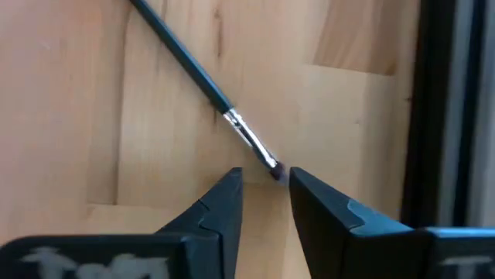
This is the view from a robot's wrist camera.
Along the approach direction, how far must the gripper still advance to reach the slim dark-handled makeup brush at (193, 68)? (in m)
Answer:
0.015
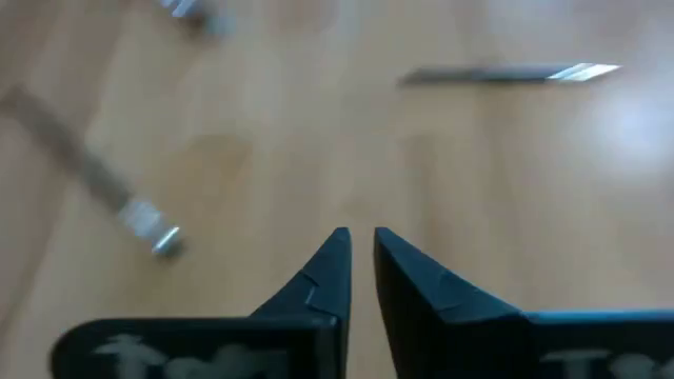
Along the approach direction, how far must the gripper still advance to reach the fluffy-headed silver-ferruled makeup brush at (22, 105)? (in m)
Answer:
0.091
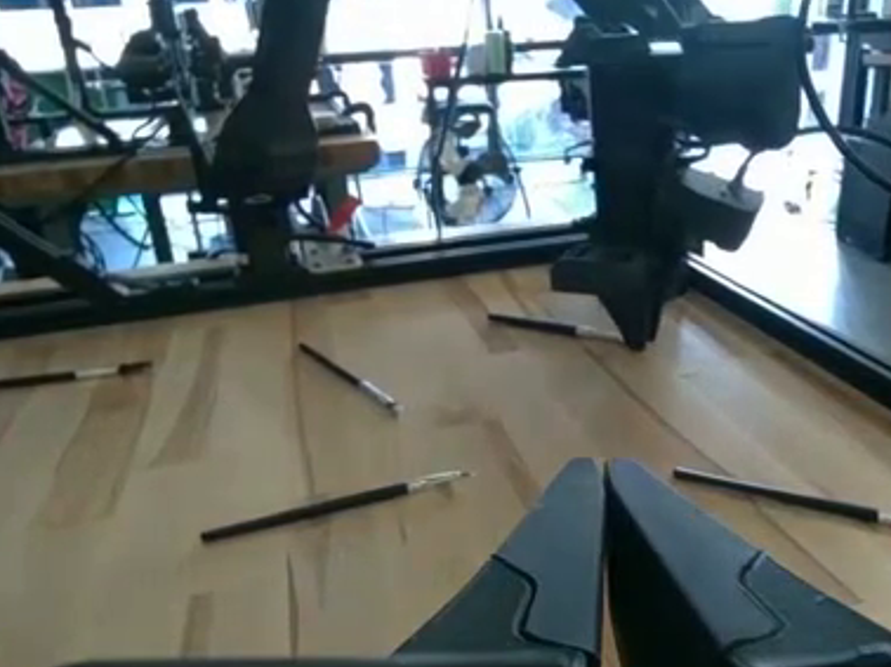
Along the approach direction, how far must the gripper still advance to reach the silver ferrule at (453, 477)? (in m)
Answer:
0.280
